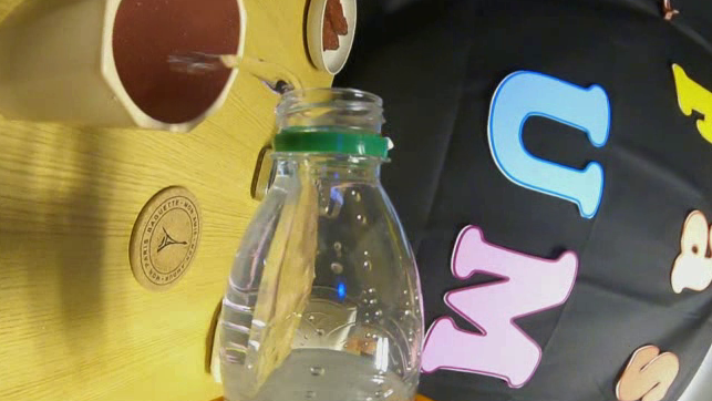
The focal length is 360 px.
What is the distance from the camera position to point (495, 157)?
684 millimetres

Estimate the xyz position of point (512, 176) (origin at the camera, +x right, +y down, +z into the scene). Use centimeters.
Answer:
(31.0, -6.1, 67.6)

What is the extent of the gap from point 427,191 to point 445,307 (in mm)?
261

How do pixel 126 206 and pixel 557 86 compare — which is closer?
pixel 126 206

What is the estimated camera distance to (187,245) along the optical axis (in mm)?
313

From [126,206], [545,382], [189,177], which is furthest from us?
[545,382]

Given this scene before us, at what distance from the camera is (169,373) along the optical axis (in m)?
0.291

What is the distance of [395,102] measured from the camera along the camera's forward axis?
28.58 inches

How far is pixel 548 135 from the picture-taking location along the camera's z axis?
26.62 inches

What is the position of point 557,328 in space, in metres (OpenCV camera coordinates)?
(0.440, 0.292, 0.645)

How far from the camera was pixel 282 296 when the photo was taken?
85mm

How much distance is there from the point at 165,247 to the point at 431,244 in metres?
0.509

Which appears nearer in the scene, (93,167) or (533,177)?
(93,167)

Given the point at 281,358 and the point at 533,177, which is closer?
the point at 281,358

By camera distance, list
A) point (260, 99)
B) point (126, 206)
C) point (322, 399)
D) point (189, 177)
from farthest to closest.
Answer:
point (260, 99), point (189, 177), point (126, 206), point (322, 399)

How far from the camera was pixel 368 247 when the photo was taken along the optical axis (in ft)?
0.299

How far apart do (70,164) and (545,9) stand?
39.97 inches

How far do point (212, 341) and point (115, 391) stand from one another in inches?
6.56

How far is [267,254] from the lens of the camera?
0.089 meters

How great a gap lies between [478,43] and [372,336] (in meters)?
0.825

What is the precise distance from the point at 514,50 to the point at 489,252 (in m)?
0.520

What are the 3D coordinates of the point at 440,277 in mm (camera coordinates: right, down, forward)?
(165, 166, 673)

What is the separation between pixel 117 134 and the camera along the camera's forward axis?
0.718 feet
